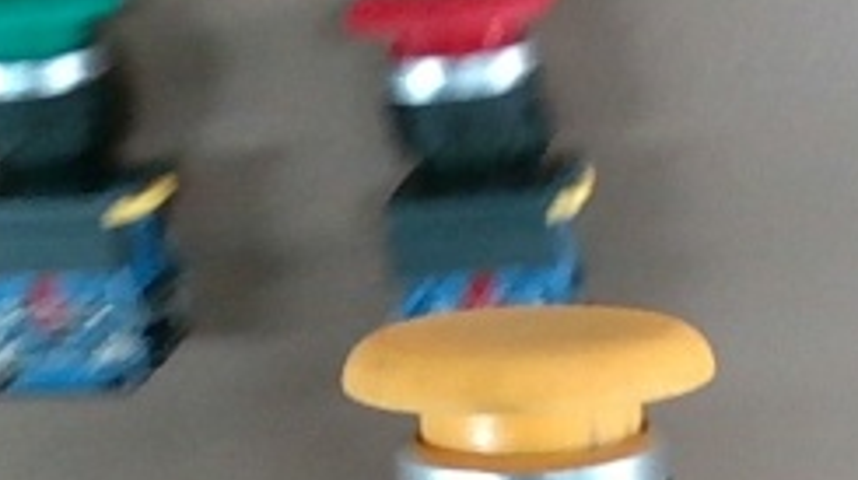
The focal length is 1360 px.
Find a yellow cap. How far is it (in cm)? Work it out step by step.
Position in the image: (499, 380)
Edge pixels: (344, 380), (709, 380)
Span in pixels = 709 - 344 = 365 px
Actual span ≈ 4.0 cm
Depth = focal length · actual span / span in pixels = 1360 · 4.0 / 365 = 14.9 cm
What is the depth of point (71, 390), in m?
0.270
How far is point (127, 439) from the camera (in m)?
0.303
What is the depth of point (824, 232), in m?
0.283
